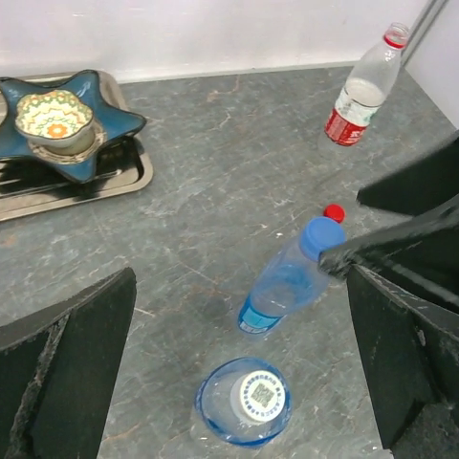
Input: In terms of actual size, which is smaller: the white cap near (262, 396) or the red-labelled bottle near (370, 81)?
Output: the white cap
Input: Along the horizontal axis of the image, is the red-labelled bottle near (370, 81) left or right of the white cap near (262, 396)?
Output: right
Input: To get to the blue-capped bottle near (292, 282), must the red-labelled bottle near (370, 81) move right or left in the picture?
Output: left
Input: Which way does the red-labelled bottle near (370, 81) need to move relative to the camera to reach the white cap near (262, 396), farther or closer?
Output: closer
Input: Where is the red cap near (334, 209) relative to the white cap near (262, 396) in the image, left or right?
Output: right
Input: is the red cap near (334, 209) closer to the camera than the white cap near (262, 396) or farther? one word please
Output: farther
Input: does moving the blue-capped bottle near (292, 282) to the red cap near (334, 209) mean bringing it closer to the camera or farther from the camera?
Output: farther
